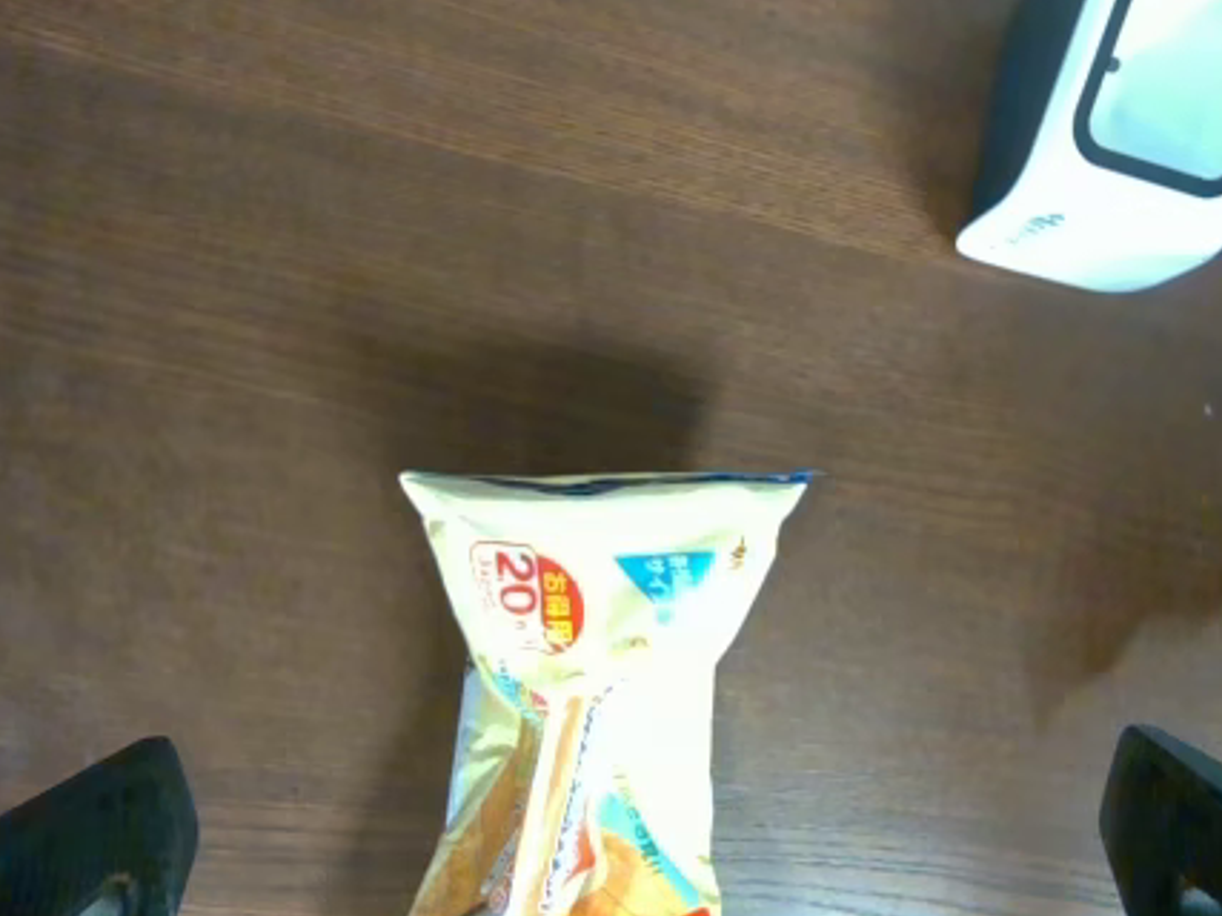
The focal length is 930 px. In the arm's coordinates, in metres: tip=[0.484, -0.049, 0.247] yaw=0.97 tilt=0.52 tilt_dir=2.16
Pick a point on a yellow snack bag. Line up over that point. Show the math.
Yellow snack bag: at (605, 568)
Going straight down, the gripper lands at: (523, 585)
Error right in the picture ≈ 0.026 m
Error up in the picture ≈ 0.004 m
Picture right, in the arm's axes = (cos(yaw), sin(yaw)) = (cos(0.97), sin(0.97)) = (0.565, 0.825)
Picture up, in the arm's axes = (-sin(yaw), cos(yaw)) = (-0.825, 0.565)
Move = error right × picture right + error up × picture up = 0.026 × (0.565, 0.825) + 0.004 × (-0.825, 0.565) = (0.011, 0.024) m
Goal = tip + move = (0.484, -0.049) + (0.011, 0.024) = (0.495, -0.025) m
Distance to move = √(0.011² + 0.024²) = 0.026 m
Lined up already (within 0.02 m)? 0.026 ≥ 0.02, so no
